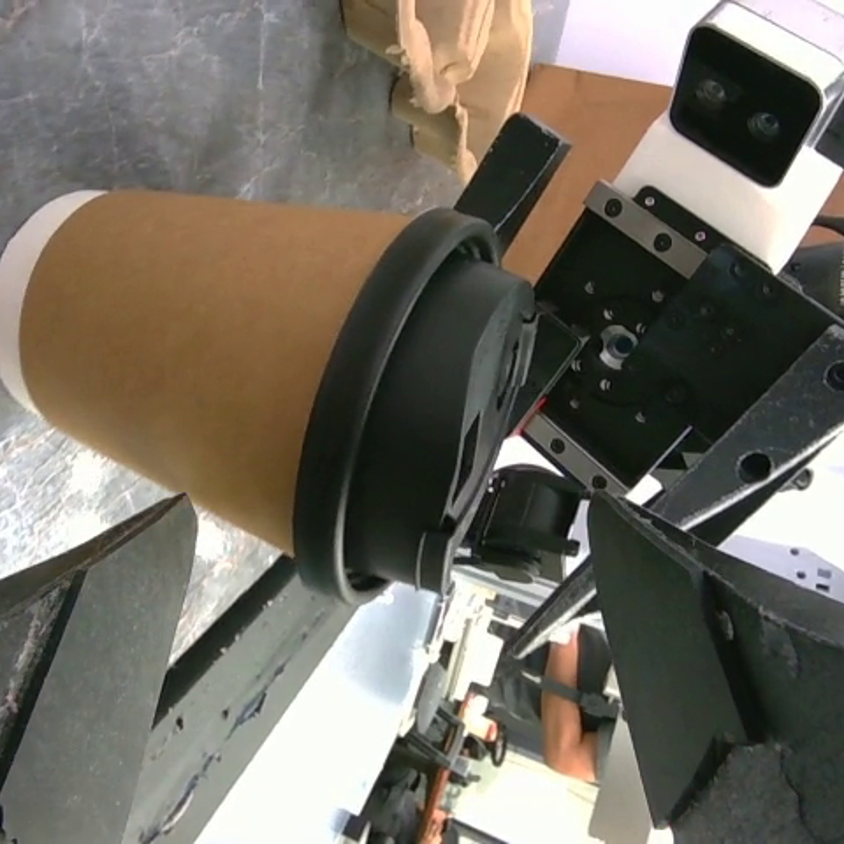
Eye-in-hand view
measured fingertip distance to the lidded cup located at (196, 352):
5.2 cm
